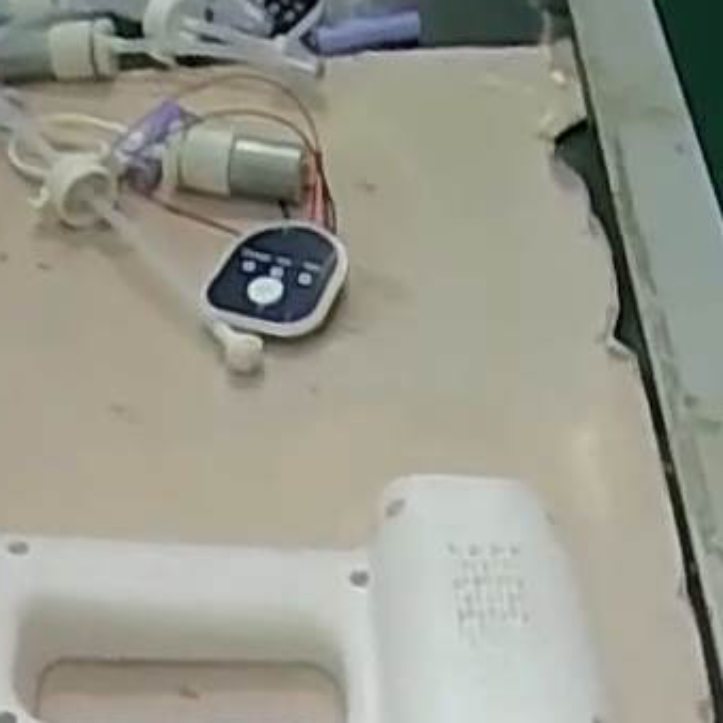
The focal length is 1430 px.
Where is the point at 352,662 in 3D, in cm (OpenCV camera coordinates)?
(-0.3, 8.8, 41.7)

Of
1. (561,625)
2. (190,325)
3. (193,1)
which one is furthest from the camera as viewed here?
(193,1)

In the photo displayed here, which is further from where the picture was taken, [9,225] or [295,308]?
[9,225]

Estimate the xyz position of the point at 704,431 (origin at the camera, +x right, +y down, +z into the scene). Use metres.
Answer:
(0.114, 0.024, 0.490)

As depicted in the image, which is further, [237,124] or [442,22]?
[442,22]

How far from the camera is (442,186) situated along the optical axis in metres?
0.632

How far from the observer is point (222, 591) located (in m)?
0.431

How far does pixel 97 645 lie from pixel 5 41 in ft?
1.183

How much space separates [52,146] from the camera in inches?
24.55

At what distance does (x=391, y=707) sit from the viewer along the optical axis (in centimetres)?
39.7

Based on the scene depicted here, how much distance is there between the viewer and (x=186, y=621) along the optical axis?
16.84 inches

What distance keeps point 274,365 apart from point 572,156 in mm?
156

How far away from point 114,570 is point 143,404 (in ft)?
0.363

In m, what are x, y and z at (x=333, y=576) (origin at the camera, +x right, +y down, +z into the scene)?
(-0.008, 0.065, 0.434)

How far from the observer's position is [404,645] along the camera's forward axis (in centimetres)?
41.5

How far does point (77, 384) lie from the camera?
0.539 m

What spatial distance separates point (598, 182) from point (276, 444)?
0.175 m

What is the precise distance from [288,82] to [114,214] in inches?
4.34

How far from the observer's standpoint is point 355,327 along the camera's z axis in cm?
54.2

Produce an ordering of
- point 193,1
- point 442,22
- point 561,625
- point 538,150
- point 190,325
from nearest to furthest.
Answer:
1. point 561,625
2. point 190,325
3. point 538,150
4. point 193,1
5. point 442,22

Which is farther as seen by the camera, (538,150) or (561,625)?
(538,150)

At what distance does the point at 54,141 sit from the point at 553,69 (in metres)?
0.231

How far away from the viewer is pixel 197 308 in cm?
54.1
